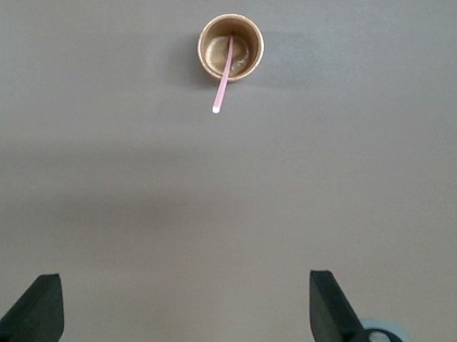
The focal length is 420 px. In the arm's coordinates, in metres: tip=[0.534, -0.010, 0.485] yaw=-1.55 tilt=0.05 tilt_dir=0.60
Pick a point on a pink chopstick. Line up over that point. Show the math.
Pink chopstick: at (227, 70)
Where the gripper would land: (212, 140)
Gap right in the picture ≈ 0.023 m
Gap up in the picture ≈ 0.105 m
Picture right, in the arm's axes = (cos(yaw), sin(yaw)) = (cos(-1.55), sin(-1.55)) = (0.021, -1.000)
Picture up, in the arm's axes = (-sin(yaw), cos(yaw)) = (1.000, 0.021)
Move = gap right × picture right + gap up × picture up = 0.023 × (0.021, -1.000) + 0.105 × (1.000, 0.021) = (0.105, -0.021) m
Target = tip + move = (0.534, -0.010) + (0.105, -0.021) = (0.639, -0.031) m
Distance to move = √(0.105² + (-0.021)²) = 0.107 m
Lined up already (within 0.02 m)? 0.107 ≥ 0.02, so no
